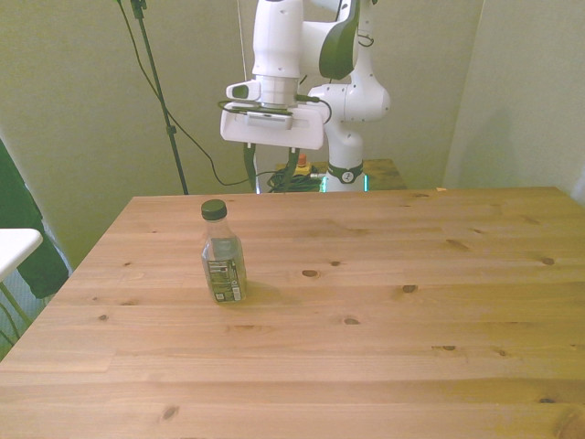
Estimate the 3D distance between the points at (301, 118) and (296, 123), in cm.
1.2
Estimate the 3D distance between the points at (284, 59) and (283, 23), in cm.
5.5
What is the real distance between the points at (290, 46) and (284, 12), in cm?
5.0
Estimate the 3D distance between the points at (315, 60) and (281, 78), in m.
0.09
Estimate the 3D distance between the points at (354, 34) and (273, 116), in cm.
20.6
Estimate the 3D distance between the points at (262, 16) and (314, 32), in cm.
11.0
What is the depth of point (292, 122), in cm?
66.8
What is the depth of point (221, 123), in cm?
67.9
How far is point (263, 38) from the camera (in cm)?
59.5
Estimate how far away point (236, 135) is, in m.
0.69
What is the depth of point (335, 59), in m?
0.65
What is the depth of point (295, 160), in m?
0.70
